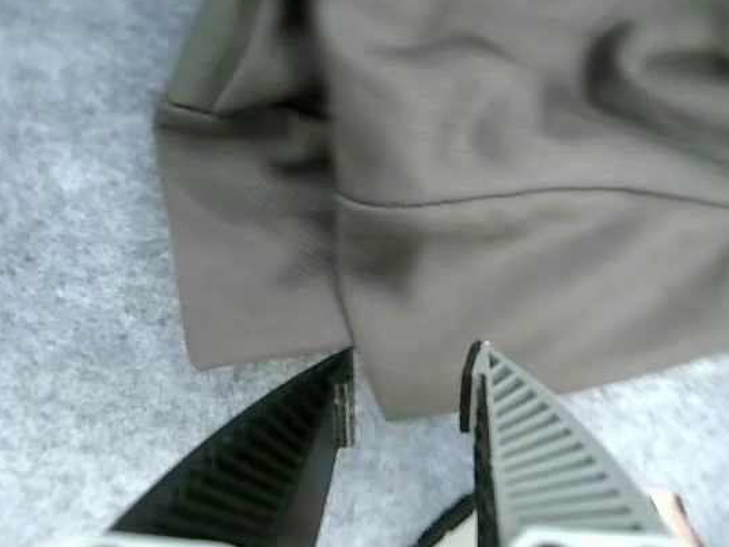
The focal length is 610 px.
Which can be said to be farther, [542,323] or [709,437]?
[709,437]

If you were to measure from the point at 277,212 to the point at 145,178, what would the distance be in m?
0.03

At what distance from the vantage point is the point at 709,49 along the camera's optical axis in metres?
0.14

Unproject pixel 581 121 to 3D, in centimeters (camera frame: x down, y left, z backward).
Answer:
(-3.8, -5.4, -15.2)

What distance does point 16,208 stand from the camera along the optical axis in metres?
0.16

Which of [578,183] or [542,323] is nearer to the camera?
[578,183]

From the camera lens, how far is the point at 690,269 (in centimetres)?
17.2

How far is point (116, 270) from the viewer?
0.17 m

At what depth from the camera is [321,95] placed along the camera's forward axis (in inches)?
5.84

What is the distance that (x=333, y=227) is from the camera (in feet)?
0.54

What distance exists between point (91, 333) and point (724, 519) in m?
0.23

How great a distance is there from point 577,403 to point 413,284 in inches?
2.82

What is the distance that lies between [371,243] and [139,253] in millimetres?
63

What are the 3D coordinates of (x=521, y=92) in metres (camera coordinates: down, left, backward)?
(-0.044, -0.038, -0.148)

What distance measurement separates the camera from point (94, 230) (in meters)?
0.17

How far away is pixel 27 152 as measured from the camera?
0.16 m

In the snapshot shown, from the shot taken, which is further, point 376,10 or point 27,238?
point 27,238

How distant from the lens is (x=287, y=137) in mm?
153

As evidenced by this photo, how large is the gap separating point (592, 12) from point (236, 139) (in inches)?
3.49

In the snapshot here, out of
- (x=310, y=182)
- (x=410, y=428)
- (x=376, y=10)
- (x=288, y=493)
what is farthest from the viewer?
(x=410, y=428)

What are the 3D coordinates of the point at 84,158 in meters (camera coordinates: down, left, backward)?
(-0.029, 0.070, -0.156)

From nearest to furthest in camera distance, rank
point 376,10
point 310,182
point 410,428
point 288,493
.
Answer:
point 288,493 < point 376,10 < point 310,182 < point 410,428

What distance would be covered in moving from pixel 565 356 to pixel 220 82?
12.4 cm
